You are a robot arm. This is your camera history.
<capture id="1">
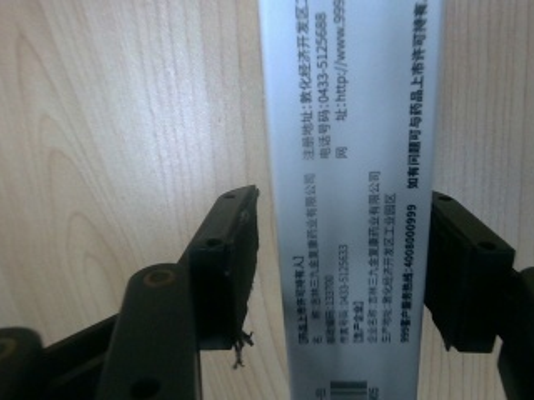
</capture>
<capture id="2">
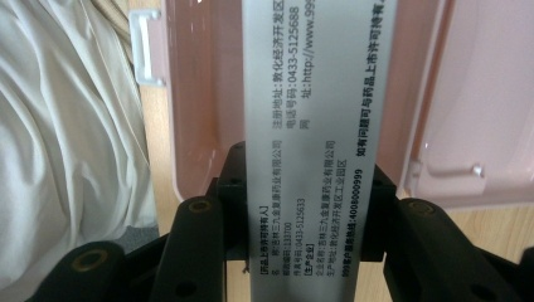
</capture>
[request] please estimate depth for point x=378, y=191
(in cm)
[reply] 7.6cm
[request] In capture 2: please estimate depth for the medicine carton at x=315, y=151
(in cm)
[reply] 6.6cm
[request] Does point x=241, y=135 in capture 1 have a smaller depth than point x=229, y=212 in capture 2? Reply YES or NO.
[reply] NO
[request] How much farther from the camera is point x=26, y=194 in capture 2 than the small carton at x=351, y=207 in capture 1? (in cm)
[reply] 18.7cm
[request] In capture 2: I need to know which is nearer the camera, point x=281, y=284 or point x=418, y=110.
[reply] point x=281, y=284
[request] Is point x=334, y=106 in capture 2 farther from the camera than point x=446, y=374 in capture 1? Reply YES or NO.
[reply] NO
